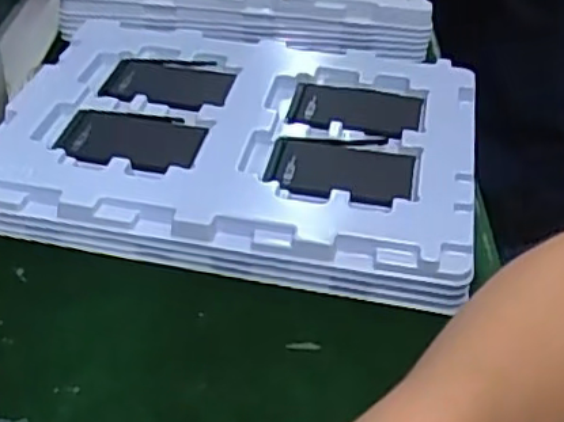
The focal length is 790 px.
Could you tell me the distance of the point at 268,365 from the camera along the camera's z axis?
364 millimetres

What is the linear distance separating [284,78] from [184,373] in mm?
236

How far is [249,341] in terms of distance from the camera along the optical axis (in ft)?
1.23

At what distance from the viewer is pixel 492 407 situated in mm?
252

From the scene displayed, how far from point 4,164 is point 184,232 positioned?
0.11 m

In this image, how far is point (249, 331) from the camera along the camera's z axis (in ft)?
1.24

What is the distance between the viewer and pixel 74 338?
0.37m

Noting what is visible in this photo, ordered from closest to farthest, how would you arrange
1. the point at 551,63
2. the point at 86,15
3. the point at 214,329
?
the point at 214,329 → the point at 86,15 → the point at 551,63

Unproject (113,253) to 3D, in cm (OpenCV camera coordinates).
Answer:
(-8.9, 2.2, 41.5)

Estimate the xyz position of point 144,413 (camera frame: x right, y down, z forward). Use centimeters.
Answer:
(-6.0, 8.8, 33.8)

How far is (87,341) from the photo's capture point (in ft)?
1.21

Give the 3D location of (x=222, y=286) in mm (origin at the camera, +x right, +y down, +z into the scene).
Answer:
(-31, 39, 406)

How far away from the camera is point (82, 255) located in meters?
0.42

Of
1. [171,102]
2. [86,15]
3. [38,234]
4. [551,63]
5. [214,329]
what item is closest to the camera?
[214,329]

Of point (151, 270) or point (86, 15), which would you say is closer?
point (151, 270)

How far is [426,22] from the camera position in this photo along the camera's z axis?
593 mm

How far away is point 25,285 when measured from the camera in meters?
0.39

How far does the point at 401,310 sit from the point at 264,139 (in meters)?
0.14

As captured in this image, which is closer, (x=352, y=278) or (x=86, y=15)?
(x=352, y=278)

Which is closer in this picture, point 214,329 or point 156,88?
point 214,329

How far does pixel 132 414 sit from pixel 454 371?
0.473ft

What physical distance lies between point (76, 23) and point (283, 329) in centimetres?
32.3

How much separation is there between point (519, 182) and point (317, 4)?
40.8 cm
